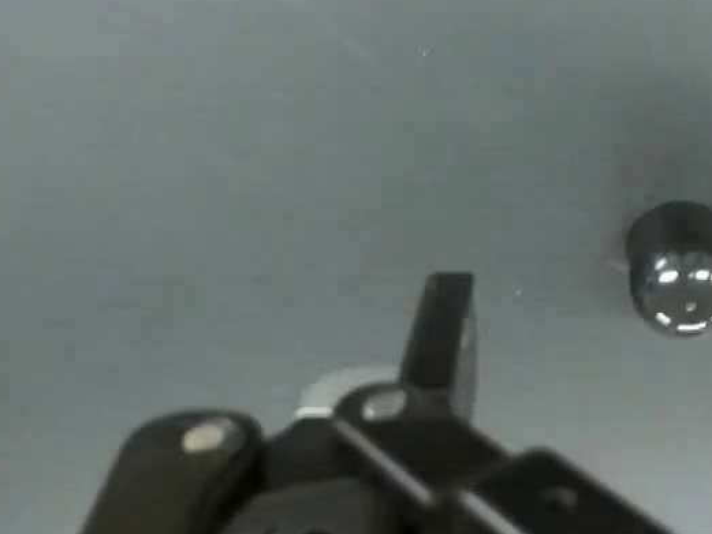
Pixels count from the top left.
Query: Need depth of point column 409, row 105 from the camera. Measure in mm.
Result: Estimated at 461 mm.
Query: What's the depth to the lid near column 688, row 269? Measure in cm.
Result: About 42.8 cm from the camera.
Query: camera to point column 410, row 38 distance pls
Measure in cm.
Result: I'd say 44.5 cm.
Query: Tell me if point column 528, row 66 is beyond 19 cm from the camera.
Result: Yes
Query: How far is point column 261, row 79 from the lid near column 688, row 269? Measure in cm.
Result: roughly 21.1 cm
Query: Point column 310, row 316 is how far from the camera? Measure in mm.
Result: It's roughly 530 mm from the lens.
